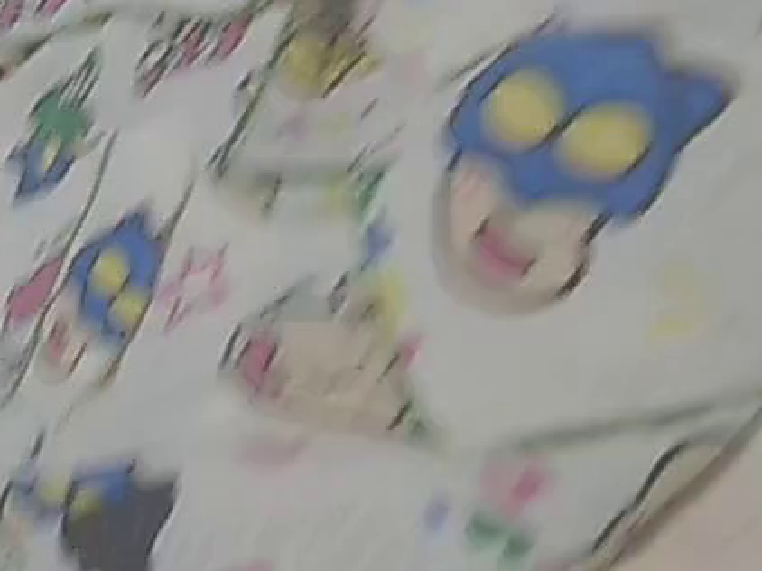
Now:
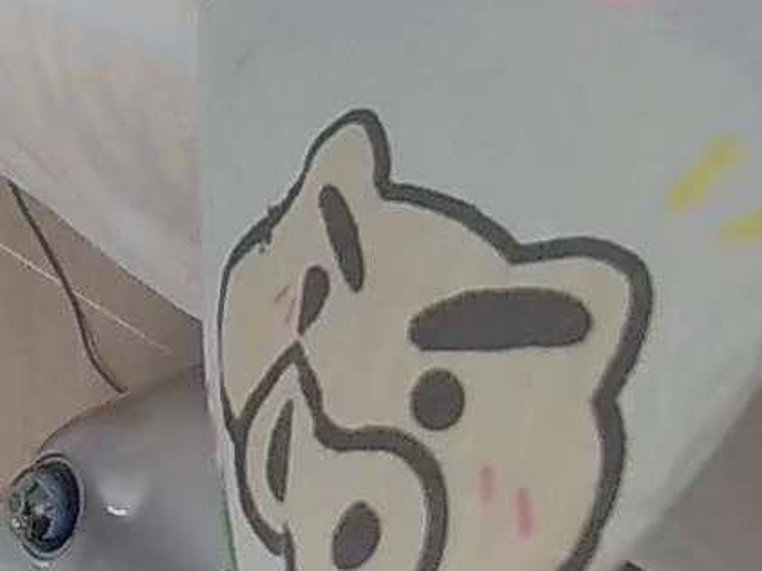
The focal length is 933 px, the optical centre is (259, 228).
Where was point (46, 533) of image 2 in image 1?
out of view
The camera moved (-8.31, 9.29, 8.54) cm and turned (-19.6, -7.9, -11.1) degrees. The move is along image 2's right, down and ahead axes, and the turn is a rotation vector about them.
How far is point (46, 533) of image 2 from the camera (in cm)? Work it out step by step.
Same point in image 1: out of view, so can't triangulate
Estimated depth ≈ 44.0 cm
